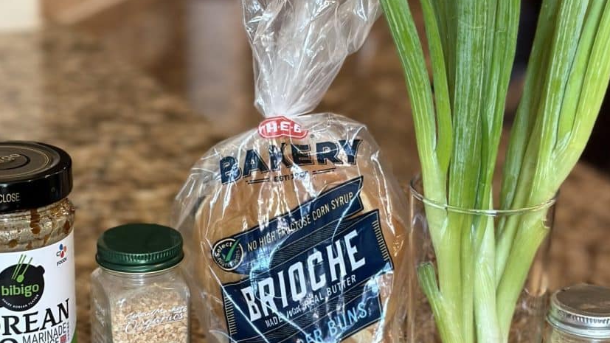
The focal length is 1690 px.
Operator: Tell me how far into the scene the black jar lid located at column 1, row 177 sits, measured from the camera. Round it.
Robot: around 31 inches
Operator: How far does the green screw lid located at column 140, row 248 lie from the point of view of this shot? Round it.
Robot: around 34 inches
